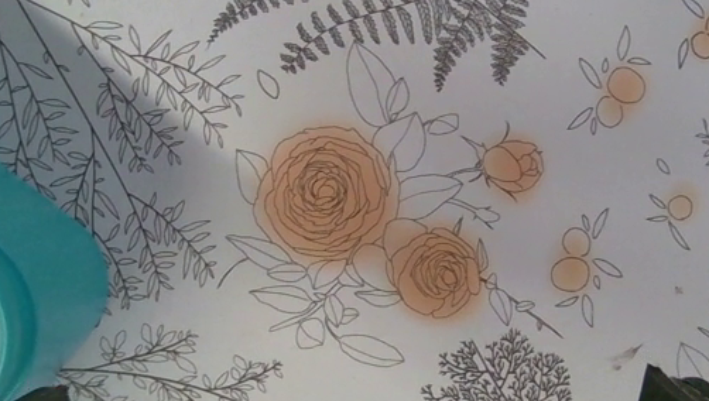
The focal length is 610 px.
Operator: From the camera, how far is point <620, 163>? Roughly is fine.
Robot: roughly 189 mm
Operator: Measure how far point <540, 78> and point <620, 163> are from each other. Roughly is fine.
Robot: roughly 37 mm
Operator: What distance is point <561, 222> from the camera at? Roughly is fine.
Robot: roughly 188 mm
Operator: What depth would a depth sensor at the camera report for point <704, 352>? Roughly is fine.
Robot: roughly 195 mm
